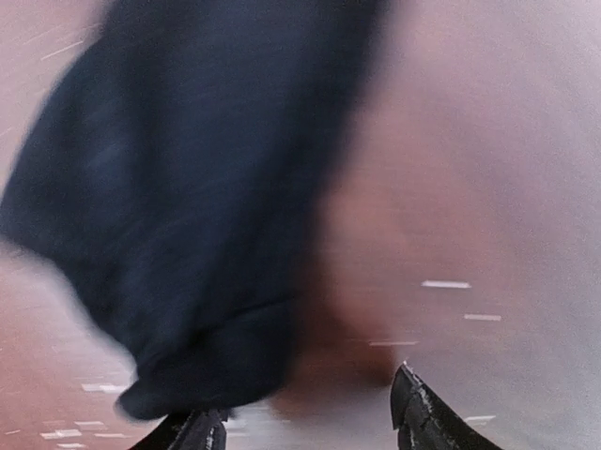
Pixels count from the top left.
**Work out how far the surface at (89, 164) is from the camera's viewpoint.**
About 88 mm from the camera.

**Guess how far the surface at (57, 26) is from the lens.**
84 mm, roughly.

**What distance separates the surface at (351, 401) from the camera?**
About 98 mm.

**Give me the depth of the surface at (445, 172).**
Somewhere near 95 mm.

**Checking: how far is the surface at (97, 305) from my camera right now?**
Maybe 90 mm.

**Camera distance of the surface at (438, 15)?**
It's 92 mm away.

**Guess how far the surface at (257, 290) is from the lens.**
93 mm from the camera.

